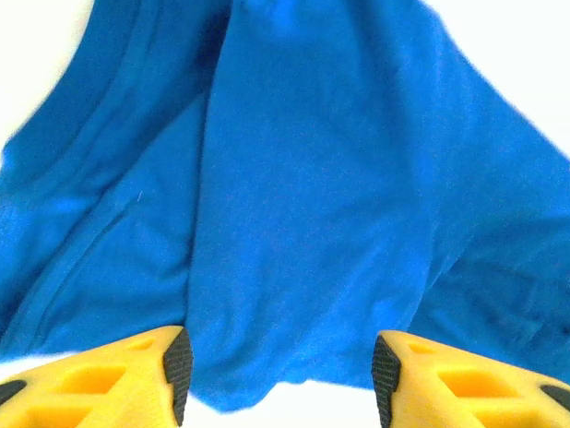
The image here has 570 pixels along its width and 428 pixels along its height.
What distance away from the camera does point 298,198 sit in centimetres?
20.0

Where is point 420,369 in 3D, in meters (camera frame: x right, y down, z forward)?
(0.026, 0.030, 0.070)

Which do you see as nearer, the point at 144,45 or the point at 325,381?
the point at 144,45

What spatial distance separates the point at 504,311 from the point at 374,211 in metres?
0.19

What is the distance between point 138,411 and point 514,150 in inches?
11.39

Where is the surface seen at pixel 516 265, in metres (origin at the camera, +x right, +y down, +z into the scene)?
(0.195, 0.043, 0.306)

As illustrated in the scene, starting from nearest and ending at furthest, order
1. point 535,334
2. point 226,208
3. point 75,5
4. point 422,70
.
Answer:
point 75,5
point 226,208
point 422,70
point 535,334

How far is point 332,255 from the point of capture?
0.22 metres

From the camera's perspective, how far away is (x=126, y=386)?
6.3 centimetres

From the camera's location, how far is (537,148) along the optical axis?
27.5cm

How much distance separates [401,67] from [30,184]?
7.51 inches

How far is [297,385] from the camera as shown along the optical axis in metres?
0.24

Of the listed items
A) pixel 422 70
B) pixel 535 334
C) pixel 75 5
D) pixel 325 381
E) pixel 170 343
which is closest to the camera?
pixel 170 343

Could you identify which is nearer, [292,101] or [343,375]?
[292,101]

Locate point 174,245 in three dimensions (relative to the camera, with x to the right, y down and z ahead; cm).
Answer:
(-5.3, 1.5, 17.5)

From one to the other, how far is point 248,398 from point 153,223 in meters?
0.12

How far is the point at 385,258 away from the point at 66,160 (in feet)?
0.60

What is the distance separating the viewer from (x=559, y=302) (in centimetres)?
35.6

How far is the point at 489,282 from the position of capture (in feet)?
0.97

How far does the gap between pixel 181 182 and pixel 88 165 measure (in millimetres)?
39

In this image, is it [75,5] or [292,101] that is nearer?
[75,5]

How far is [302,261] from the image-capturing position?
0.21 m

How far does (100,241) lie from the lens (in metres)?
0.16
